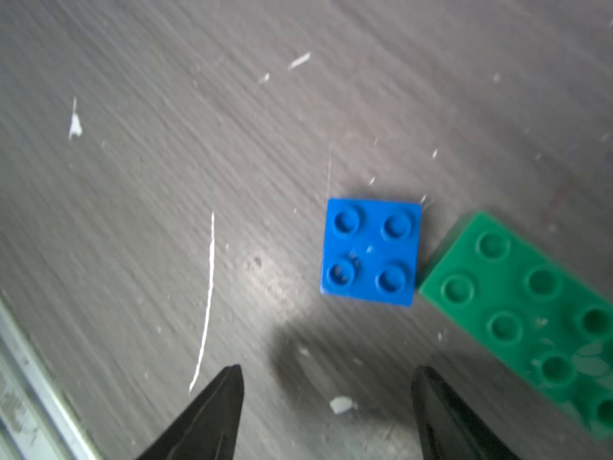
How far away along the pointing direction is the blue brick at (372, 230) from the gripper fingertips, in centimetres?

1.2cm.

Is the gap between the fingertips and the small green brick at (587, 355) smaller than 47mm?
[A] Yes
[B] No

[B] No

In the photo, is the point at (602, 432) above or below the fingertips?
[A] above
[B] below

[B] below

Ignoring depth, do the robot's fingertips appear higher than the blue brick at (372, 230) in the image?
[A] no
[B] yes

[A] no

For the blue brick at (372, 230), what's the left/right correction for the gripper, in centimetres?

Right: 1.2cm.

